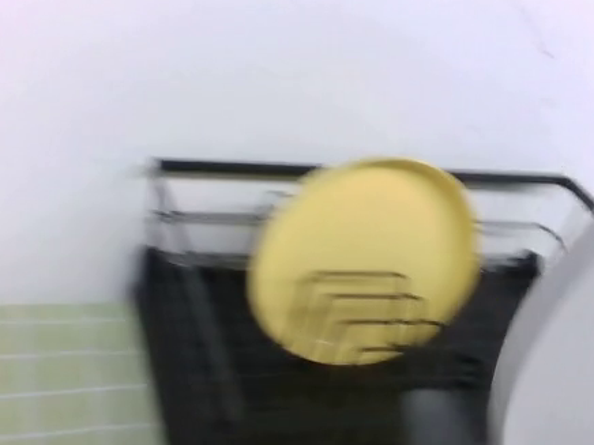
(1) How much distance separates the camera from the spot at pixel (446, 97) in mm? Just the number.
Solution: 752
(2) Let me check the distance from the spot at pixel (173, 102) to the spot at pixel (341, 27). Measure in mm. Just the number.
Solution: 151
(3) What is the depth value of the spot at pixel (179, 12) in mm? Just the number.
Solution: 636
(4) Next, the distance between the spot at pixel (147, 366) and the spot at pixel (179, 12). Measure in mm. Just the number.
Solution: 298
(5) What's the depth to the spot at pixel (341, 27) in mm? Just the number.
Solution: 685
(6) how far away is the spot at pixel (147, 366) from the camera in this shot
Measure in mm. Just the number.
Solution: 705
